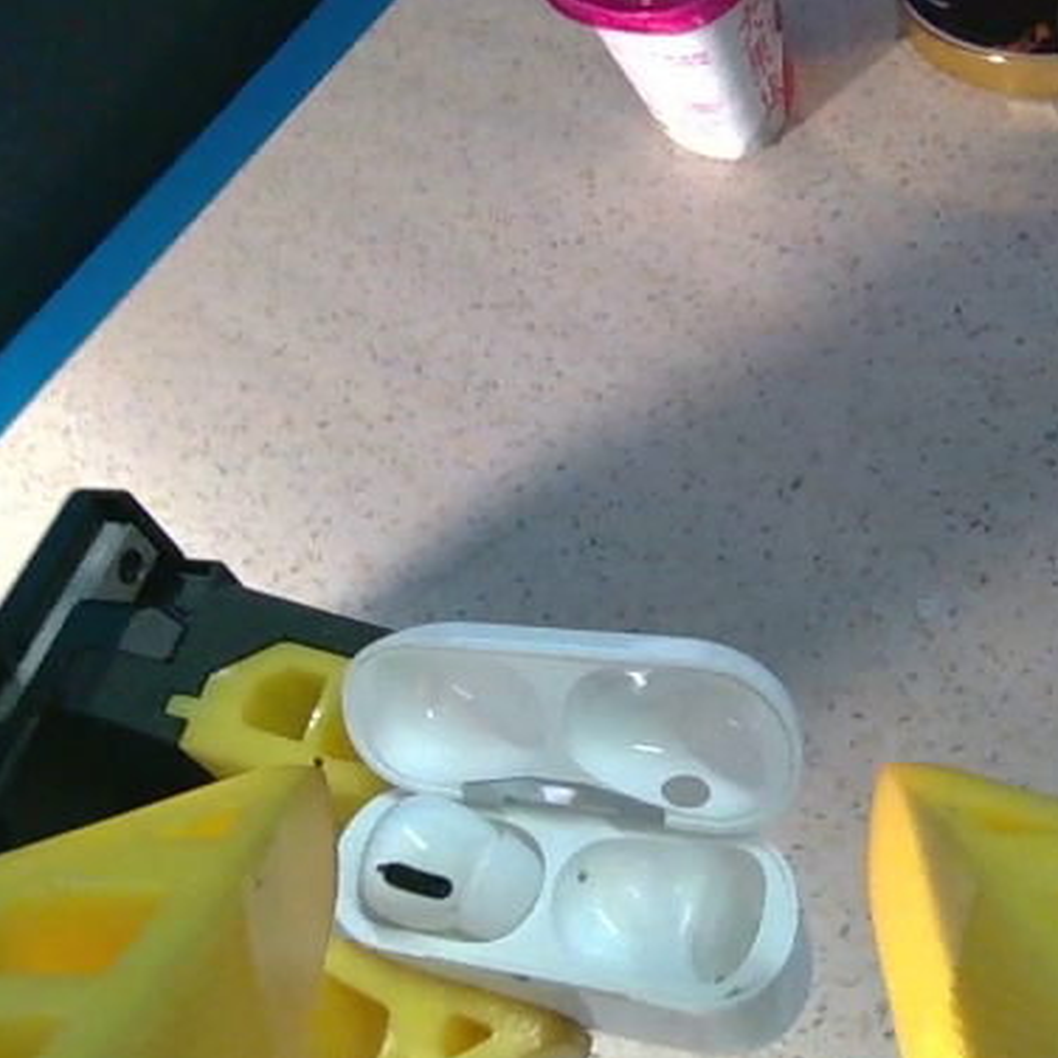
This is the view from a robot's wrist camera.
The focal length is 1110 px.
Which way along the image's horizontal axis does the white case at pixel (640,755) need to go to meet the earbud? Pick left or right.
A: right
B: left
B
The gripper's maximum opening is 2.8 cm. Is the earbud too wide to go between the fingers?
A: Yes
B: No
B
